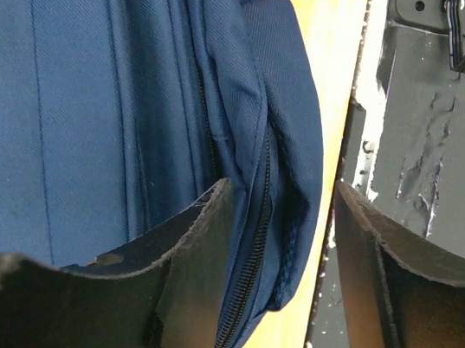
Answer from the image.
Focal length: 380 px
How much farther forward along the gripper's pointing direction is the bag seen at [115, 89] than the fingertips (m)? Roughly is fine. 0.02
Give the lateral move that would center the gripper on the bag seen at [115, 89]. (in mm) 63 to the left
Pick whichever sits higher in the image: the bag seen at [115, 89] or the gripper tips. the bag seen at [115, 89]
